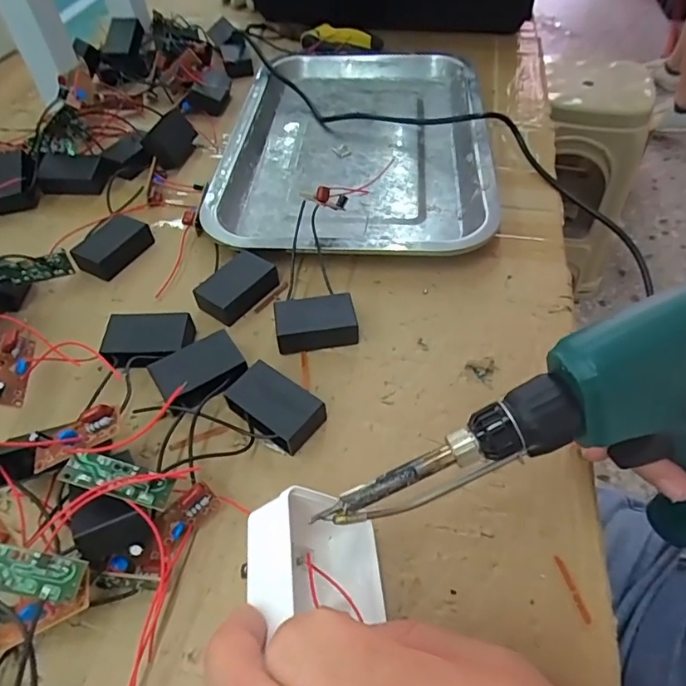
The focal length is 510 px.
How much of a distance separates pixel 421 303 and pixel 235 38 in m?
0.411

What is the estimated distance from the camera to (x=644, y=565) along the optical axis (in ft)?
1.163

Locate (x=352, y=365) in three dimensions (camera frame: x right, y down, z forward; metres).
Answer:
(0.006, 0.013, 0.296)

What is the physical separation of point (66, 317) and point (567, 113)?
1.155m

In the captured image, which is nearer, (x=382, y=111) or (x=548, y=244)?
(x=548, y=244)

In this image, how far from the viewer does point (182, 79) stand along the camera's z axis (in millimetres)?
490

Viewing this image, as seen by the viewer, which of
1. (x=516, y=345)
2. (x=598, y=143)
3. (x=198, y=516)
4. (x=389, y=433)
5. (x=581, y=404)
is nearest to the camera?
(x=581, y=404)

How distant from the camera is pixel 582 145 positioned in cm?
114.9

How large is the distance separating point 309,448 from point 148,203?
0.820 feet

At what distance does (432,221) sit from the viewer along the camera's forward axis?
0.376 m

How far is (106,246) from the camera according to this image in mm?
351

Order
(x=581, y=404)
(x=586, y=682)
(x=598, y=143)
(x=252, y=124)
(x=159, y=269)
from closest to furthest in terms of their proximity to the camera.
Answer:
(x=581, y=404) < (x=586, y=682) < (x=159, y=269) < (x=252, y=124) < (x=598, y=143)

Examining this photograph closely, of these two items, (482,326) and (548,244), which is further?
(548,244)

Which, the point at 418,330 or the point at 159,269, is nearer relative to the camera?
the point at 418,330

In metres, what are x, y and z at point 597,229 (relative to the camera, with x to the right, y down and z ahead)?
(0.692, -0.308, 1.374)

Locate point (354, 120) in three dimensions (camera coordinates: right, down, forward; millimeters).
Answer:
(10, -198, 449)

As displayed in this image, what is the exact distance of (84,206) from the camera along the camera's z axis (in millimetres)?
403

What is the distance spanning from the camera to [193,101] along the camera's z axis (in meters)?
0.482

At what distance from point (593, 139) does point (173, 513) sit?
122.5 centimetres

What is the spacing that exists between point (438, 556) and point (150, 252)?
0.282m

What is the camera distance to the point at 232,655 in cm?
14.1

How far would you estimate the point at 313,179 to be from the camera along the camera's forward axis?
1.332 feet

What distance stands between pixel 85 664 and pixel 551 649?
0.190 metres
